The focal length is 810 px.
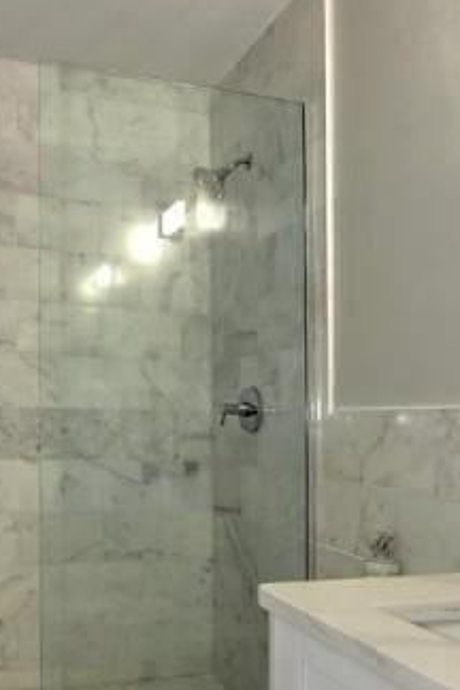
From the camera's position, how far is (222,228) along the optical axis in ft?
8.51

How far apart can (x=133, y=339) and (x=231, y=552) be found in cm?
74

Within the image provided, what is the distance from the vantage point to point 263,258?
2572 millimetres

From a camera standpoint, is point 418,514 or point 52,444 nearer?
point 418,514

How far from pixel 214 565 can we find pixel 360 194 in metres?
1.22

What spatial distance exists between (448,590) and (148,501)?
131 centimetres

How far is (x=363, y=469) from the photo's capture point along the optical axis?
2153 millimetres

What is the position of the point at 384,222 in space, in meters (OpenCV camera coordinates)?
(0.40, -0.31, 2.12)

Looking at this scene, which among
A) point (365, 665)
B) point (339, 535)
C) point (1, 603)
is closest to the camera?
point (365, 665)

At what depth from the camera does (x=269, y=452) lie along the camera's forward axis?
2526mm

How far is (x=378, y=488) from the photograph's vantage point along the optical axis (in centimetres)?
207

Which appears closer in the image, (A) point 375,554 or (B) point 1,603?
(A) point 375,554

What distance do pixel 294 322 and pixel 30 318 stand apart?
1155 millimetres

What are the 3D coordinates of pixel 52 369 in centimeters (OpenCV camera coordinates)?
(-55, 8, 247)

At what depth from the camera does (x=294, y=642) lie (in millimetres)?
1187

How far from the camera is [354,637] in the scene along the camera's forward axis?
990mm

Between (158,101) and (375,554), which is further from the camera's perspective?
(158,101)

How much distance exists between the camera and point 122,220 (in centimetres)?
247

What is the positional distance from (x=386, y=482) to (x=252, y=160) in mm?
1129

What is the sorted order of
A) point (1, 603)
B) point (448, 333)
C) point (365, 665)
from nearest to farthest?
point (365, 665)
point (448, 333)
point (1, 603)

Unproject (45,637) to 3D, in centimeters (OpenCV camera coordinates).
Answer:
(-54, 85, 230)

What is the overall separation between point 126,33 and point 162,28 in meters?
0.13

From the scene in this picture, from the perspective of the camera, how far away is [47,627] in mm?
2305
